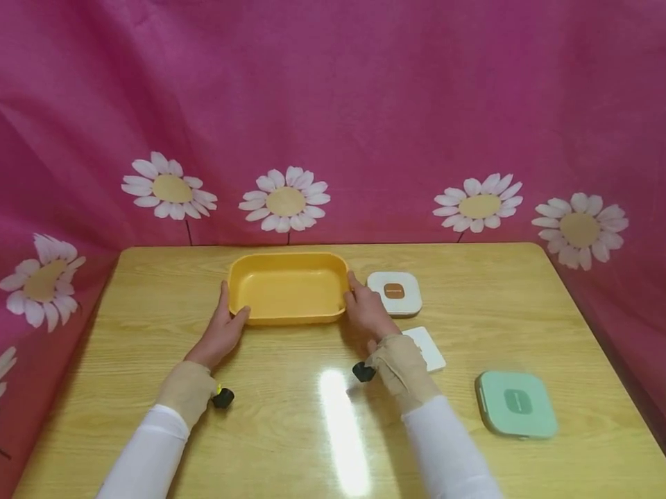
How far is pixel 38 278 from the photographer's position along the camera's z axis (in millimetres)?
459

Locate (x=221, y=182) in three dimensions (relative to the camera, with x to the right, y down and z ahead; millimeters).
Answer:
(-202, -135, 615)

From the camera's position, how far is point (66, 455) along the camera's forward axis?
1.619 feet

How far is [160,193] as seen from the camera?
0.650 metres

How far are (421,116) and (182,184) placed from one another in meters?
0.443

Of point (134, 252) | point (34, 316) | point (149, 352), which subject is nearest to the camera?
point (34, 316)

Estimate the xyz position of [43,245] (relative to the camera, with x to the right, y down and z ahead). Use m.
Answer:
(-0.387, -0.007, 0.433)

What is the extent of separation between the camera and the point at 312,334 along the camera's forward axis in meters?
0.682

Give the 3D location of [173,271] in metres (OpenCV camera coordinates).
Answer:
(-0.356, 0.055, 0.747)

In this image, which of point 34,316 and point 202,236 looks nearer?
point 34,316

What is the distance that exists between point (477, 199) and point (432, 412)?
18.24 inches

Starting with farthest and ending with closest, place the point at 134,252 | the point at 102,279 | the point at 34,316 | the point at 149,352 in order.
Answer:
the point at 134,252
the point at 102,279
the point at 149,352
the point at 34,316

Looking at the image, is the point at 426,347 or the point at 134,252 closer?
the point at 426,347

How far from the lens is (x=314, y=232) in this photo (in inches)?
30.98

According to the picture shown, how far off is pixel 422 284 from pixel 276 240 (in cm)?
34.3

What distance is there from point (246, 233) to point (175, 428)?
44.3 centimetres

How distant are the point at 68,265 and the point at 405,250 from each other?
67.1 centimetres

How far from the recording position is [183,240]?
775mm

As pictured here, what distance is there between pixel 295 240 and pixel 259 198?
0.539 ft

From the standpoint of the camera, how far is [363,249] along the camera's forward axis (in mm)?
829

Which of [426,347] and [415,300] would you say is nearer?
[426,347]

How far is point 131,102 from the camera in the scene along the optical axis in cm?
47.8

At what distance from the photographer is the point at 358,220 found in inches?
30.50
